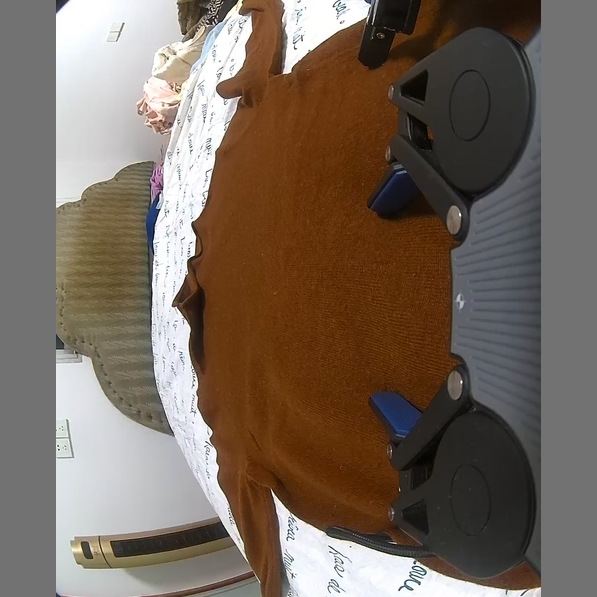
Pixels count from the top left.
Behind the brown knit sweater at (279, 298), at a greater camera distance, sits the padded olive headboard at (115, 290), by 101.2 centimetres.
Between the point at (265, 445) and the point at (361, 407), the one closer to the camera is the point at (361, 407).
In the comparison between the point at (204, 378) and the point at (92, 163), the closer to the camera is the point at (204, 378).
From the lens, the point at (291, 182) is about 19.9 centimetres away.
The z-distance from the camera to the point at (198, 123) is 47.5 centimetres.
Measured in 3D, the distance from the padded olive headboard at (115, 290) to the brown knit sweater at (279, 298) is 137.5 centimetres.
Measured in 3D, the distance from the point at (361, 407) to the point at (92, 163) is 255.8 centimetres.
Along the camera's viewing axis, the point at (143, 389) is 104.1 centimetres out.
